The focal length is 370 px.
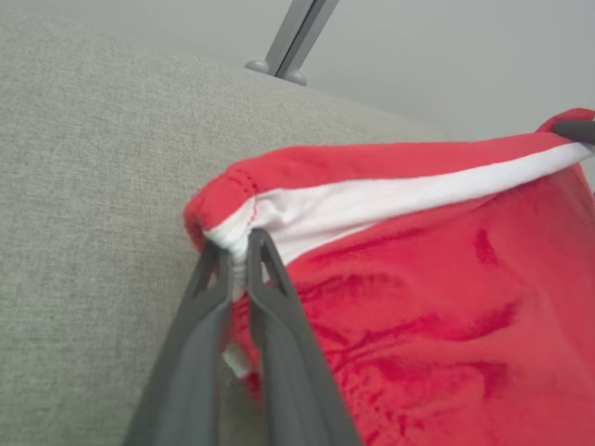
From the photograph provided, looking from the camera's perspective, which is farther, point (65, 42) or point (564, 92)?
point (564, 92)

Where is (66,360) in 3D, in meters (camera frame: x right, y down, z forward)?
(-0.070, 0.042, 0.104)

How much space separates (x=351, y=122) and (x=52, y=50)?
21.2cm

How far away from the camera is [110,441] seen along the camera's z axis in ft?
0.324

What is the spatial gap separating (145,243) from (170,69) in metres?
0.146

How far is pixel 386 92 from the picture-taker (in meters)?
0.688

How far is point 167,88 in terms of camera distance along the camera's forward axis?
0.216 m

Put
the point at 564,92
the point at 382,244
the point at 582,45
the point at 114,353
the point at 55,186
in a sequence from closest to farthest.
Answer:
1. the point at 114,353
2. the point at 55,186
3. the point at 382,244
4. the point at 582,45
5. the point at 564,92

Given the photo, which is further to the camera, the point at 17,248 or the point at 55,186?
the point at 55,186

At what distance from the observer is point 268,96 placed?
26.9cm

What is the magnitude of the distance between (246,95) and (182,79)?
0.151 feet

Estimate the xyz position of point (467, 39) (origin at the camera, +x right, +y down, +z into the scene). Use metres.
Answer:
(0.277, -0.302, 0.632)

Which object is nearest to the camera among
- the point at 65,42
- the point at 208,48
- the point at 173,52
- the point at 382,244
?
the point at 382,244

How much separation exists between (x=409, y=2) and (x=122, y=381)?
629 mm

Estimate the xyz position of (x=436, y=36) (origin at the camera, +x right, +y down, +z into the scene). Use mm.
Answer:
(223, -302, 616)

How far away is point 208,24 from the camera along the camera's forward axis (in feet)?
1.689

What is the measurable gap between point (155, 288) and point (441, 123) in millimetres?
756

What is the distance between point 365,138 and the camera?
0.939ft

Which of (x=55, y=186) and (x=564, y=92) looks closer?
(x=55, y=186)

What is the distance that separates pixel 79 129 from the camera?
0.161 metres

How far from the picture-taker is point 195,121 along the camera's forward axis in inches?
8.07

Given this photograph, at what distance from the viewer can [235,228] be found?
0.095 m

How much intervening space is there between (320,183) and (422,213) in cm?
7.2
